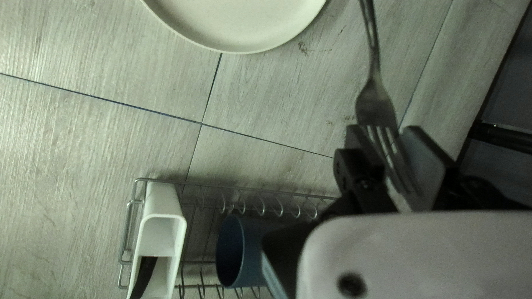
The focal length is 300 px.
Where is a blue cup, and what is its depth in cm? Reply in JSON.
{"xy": [242, 229], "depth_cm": 36.4}
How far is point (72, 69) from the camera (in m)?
0.32
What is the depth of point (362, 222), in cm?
8.3
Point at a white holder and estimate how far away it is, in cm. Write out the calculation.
Location: (167, 247)
Edges: (137, 238), (182, 247)
Apparent span = sqrt((182 - 137)^2 + (247 - 238)^2) = 46 px
True span ≈ 5.0 cm
Depth = focal length * true span / apparent span = 300 * 5.0 / 46 = 32.6 cm
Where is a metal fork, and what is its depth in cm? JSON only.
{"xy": [374, 106], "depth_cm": 16.7}
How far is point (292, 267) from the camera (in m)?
0.10
